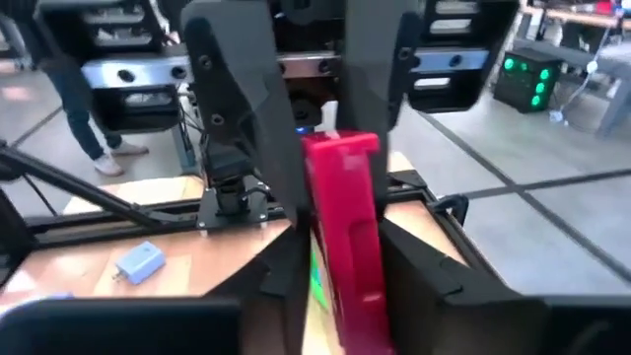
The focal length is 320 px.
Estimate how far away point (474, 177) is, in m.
2.170
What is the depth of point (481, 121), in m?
2.925
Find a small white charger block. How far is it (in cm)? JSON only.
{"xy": [143, 260], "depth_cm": 49.1}
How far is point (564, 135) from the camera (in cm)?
263.8
